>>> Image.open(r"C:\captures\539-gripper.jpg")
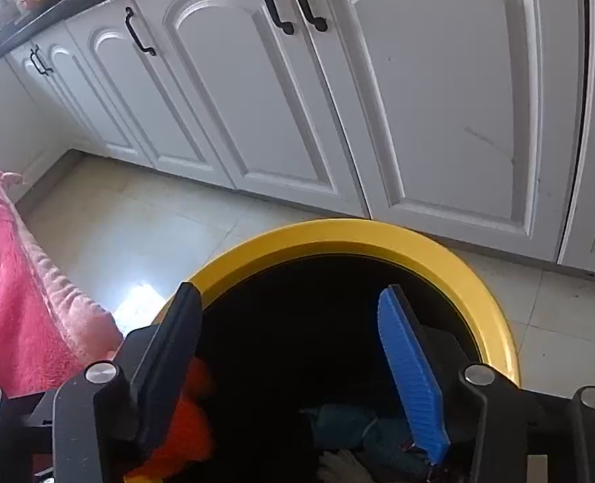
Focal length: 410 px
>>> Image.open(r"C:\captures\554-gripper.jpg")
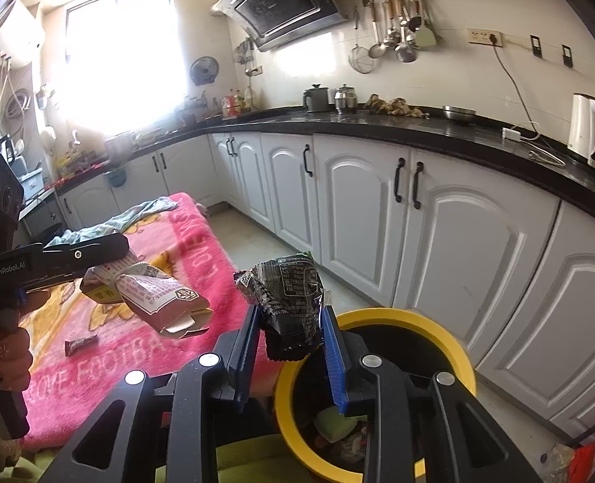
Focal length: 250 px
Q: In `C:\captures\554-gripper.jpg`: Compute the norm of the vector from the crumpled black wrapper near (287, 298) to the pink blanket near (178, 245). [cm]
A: About 44 cm apart.
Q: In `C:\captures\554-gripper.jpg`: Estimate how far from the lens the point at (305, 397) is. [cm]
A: Maybe 34 cm.
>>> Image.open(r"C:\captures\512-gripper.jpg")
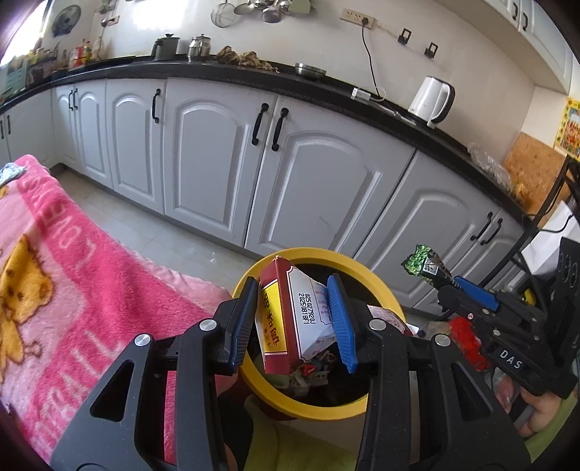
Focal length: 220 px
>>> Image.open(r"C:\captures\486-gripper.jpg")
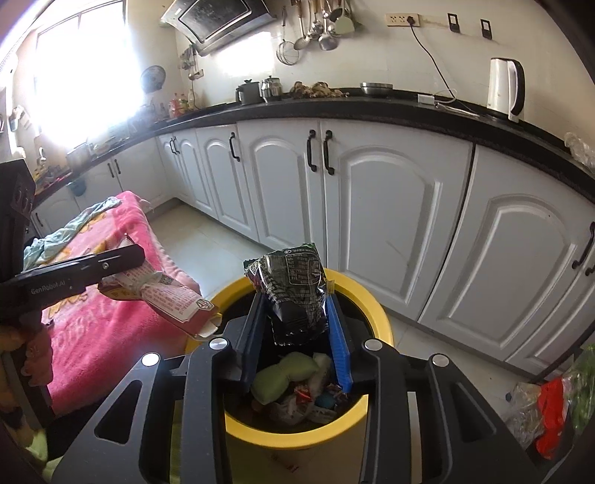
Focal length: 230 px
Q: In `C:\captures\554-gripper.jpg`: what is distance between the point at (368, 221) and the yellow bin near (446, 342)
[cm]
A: It's about 54 cm.
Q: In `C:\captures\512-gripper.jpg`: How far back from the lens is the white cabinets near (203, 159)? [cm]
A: The depth is 68 cm.
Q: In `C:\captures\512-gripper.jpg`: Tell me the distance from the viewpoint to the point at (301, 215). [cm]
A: 72 cm from the camera.
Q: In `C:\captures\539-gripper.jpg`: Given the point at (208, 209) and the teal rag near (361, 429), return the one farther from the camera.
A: The point at (208, 209), I'd say.
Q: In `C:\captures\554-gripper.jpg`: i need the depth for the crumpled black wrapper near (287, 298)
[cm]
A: Looks like 13 cm.
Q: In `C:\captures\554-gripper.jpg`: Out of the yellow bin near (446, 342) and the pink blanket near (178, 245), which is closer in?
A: The yellow bin is closer to the camera.
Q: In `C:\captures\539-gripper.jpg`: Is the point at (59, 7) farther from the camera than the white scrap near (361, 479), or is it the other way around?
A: I'd go with the point at (59, 7).
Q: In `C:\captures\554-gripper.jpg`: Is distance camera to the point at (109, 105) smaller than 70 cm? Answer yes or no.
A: No.
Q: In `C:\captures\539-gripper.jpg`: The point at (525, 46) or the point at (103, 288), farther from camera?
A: The more distant is the point at (103, 288).
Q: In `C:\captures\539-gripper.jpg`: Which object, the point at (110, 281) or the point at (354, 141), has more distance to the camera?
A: That would be the point at (110, 281).
